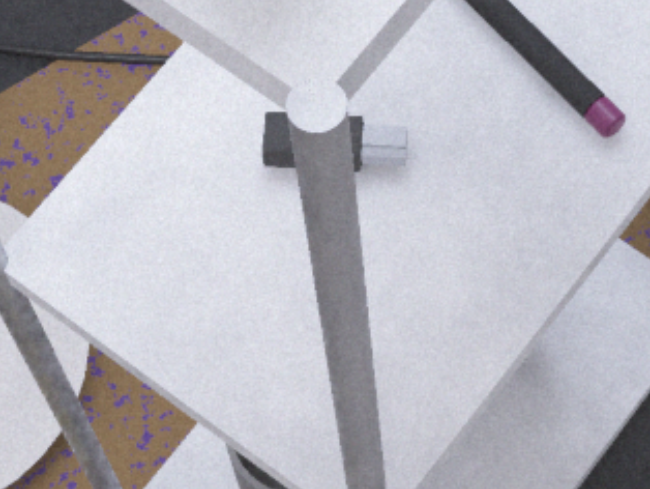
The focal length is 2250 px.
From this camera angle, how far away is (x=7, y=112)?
114.6cm

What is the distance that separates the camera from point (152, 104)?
2.543 ft

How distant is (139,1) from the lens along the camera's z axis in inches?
17.29

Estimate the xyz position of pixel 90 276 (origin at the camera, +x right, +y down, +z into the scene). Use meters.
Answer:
(-0.078, 0.011, 0.752)

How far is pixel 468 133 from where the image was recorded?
30.11 inches

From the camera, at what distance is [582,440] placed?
1.051 meters

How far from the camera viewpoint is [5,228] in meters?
1.105

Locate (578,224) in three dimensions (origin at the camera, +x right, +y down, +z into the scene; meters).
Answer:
(0.085, -0.007, 0.750)

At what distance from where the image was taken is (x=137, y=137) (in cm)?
77.1

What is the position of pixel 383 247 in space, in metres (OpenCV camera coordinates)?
(0.020, 0.001, 0.751)

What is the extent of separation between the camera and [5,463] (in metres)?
1.060

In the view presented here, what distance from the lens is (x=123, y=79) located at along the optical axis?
3.774ft
